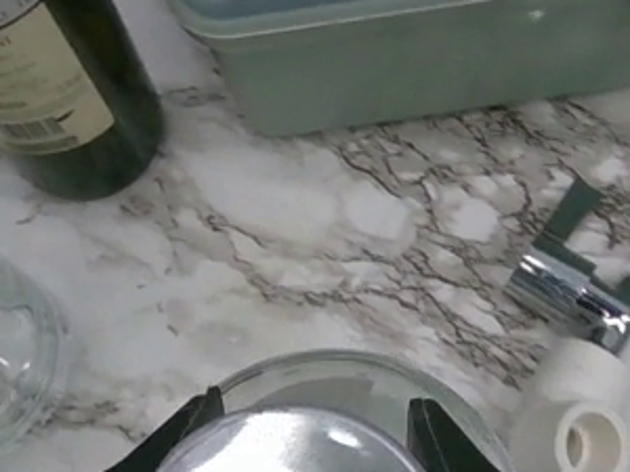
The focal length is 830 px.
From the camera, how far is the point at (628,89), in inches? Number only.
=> 15.6
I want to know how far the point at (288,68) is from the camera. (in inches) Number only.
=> 12.8
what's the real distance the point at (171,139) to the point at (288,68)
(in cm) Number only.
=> 10.1
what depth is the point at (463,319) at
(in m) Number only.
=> 0.360
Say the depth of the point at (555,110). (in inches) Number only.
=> 15.5
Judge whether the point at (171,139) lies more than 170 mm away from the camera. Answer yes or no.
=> yes
